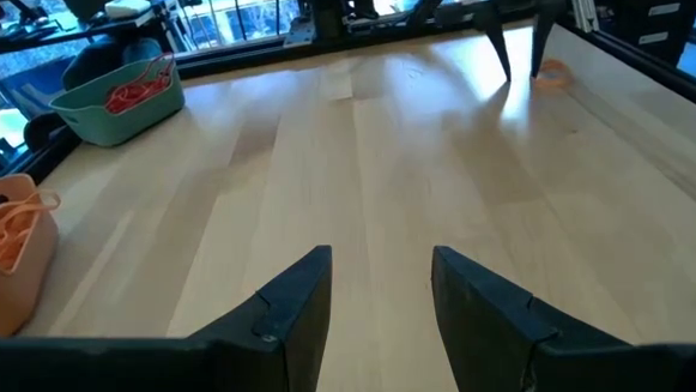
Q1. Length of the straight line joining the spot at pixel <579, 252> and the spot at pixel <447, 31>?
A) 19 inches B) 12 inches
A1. A) 19 inches

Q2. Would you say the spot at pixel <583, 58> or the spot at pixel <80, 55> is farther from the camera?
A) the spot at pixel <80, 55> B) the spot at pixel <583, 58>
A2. A) the spot at pixel <80, 55>

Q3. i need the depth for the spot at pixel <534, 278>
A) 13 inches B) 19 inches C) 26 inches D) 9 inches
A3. D) 9 inches

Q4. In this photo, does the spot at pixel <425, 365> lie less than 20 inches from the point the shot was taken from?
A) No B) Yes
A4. B) Yes

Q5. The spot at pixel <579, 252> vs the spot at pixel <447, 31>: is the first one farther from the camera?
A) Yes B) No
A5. B) No

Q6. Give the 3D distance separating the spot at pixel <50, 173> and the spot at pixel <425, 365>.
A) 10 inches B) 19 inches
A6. B) 19 inches

